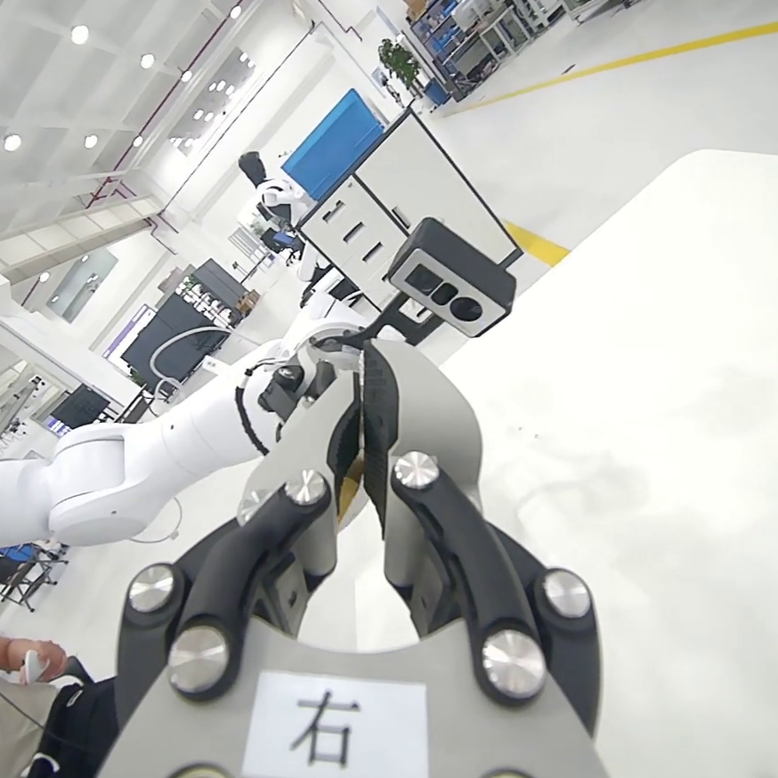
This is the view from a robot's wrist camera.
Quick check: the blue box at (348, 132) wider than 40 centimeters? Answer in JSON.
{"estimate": false}
